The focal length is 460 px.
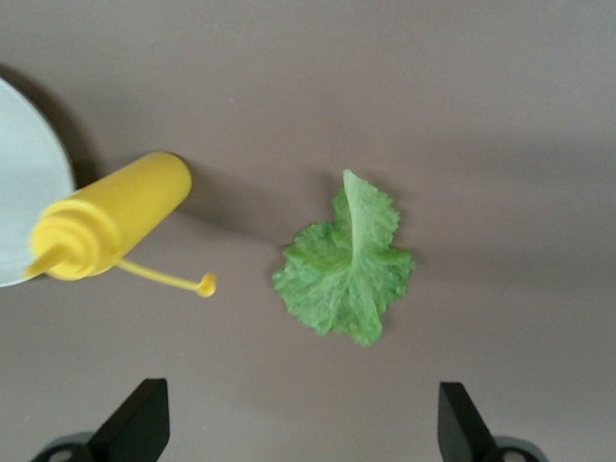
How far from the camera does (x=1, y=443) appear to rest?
1.766 feet

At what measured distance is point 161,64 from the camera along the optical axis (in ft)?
1.20

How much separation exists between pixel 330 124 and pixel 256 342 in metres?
0.22

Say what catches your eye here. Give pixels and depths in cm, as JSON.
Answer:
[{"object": "lettuce leaf", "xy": [347, 262], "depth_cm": 39.5}]

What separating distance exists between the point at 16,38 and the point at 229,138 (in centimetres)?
17.9

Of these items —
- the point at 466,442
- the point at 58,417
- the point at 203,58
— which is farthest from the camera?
the point at 58,417

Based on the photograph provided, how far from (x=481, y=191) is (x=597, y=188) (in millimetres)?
97

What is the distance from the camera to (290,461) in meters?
0.52

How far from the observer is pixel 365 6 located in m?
0.34

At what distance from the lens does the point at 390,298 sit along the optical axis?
42.0 cm

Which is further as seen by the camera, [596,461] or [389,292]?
[596,461]

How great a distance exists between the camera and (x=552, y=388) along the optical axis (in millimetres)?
450

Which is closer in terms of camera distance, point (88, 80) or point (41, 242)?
point (41, 242)

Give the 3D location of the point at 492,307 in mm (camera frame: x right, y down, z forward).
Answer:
(173, 72, 421)

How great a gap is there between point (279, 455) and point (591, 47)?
49.3cm

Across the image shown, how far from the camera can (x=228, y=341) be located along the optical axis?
1.509 ft

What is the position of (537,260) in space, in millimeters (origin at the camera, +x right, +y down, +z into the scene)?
(206, 26, 399)

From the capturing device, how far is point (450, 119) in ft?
1.19
